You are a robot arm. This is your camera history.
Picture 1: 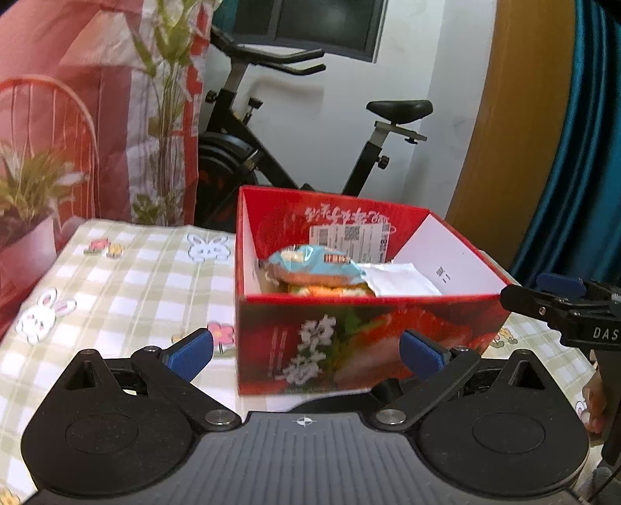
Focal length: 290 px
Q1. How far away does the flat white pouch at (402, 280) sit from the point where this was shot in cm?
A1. 37.5

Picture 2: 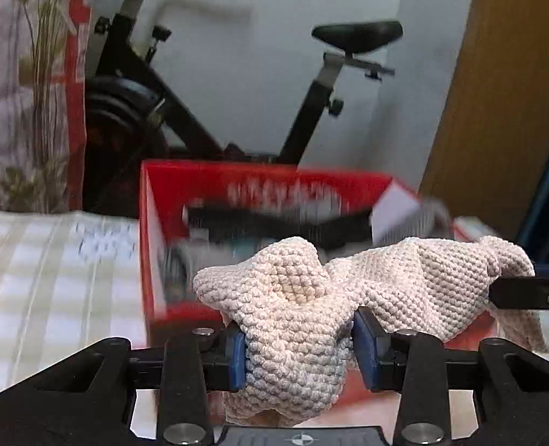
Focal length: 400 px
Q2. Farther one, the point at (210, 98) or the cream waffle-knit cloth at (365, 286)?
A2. point at (210, 98)

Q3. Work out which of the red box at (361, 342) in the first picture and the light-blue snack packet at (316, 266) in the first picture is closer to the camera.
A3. red box

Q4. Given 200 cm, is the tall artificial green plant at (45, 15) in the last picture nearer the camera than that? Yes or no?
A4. yes

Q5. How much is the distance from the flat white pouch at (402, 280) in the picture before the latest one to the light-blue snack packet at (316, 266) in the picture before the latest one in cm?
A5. 11.8

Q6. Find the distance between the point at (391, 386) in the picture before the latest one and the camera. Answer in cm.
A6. 25.2

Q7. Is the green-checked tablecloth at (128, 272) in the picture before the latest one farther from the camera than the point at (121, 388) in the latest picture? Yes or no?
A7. yes

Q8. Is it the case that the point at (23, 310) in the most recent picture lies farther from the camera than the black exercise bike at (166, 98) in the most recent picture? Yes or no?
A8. no

